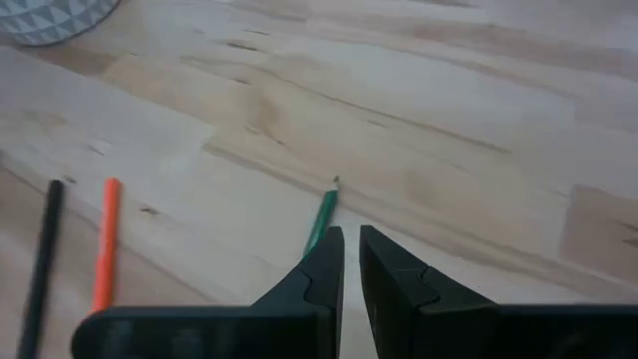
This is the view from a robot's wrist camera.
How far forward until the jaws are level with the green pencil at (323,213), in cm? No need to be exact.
Around 7 cm
